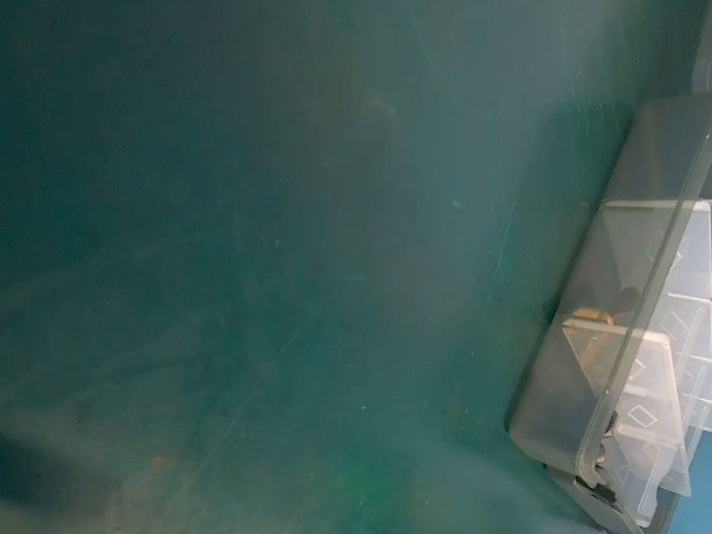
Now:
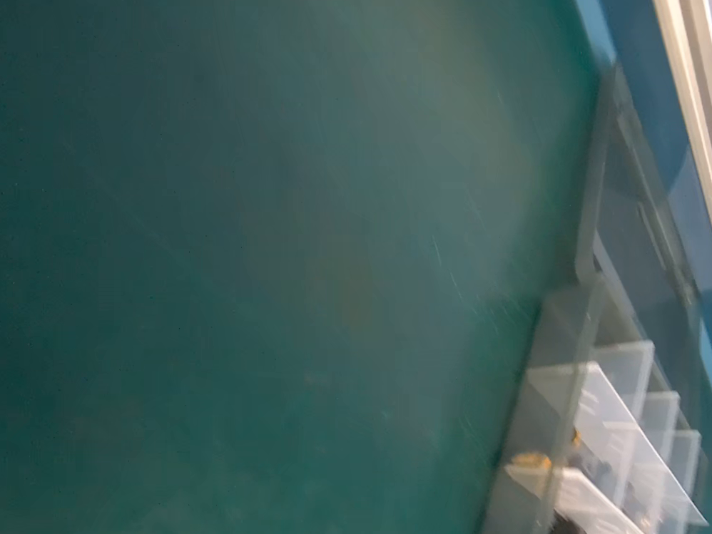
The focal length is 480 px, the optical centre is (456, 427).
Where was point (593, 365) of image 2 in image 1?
[701, 203]
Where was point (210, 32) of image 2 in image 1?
out of view
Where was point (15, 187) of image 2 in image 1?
out of view
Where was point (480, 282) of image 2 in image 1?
[587, 55]
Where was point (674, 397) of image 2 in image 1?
out of view
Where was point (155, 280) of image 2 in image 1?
out of view
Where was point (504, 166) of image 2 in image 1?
out of view
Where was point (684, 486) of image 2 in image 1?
out of view
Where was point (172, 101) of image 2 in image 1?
out of view
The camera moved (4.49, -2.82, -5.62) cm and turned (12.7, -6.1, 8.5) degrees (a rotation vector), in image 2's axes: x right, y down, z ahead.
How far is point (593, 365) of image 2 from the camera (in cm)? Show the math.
Match in image 1: (701, 203)
Lens distortion: small, but non-square pixels can throw off triangulation
Depth by eye ≈ 28.2 cm
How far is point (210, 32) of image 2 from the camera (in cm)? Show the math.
Match in image 1: out of view, so can't triangulate
Depth by eye ≈ 16.5 cm
